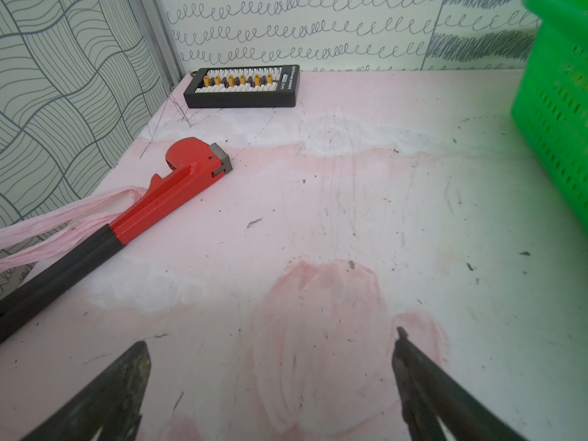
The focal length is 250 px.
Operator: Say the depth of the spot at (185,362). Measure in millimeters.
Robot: 146 mm
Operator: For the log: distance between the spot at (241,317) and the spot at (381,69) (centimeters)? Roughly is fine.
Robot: 38 cm
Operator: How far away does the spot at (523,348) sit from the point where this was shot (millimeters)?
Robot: 151 mm
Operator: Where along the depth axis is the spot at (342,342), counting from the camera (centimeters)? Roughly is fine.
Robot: 15 cm
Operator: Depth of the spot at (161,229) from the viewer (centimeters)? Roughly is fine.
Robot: 20 cm
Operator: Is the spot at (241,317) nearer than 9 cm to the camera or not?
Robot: no
